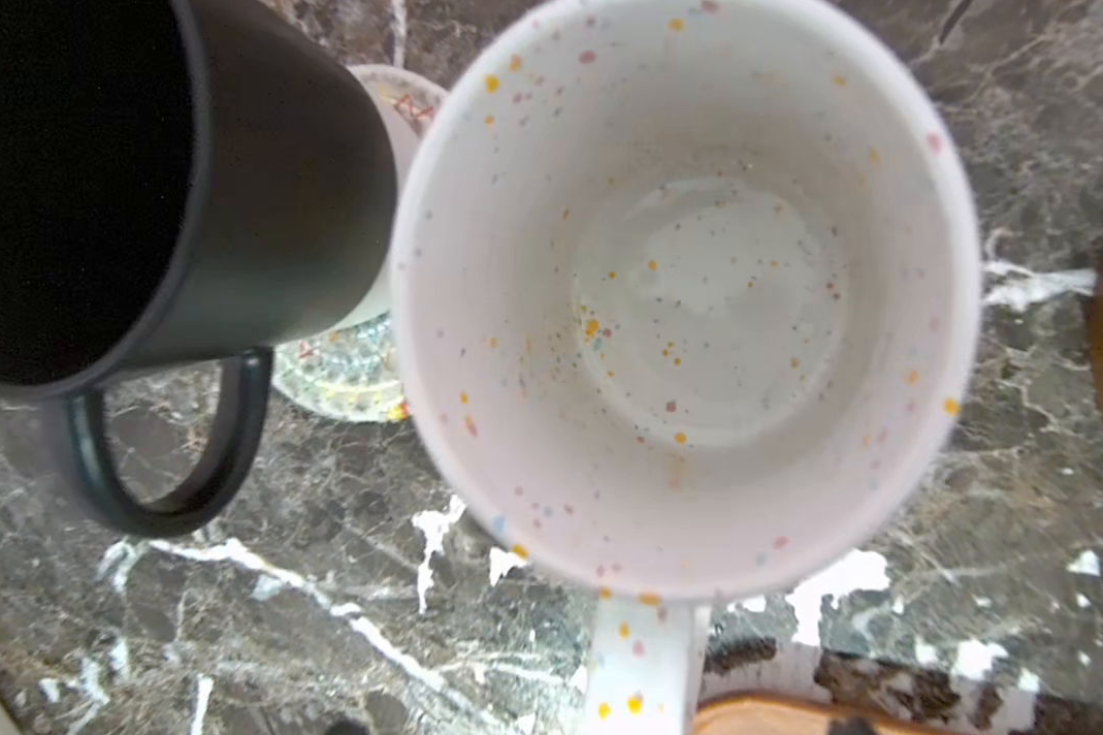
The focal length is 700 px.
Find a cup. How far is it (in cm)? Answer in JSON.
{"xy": [684, 235], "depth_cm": 19.4}
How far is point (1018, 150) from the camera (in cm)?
18.0
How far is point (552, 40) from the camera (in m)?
0.11
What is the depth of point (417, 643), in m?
0.23
